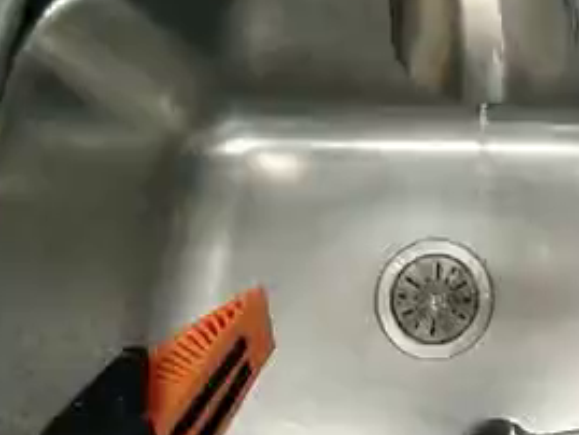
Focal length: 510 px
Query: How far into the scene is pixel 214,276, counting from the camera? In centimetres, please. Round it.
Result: 54
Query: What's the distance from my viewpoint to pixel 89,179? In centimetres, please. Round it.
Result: 46
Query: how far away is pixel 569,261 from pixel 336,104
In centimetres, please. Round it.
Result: 27
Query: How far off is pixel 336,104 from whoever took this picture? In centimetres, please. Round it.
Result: 50
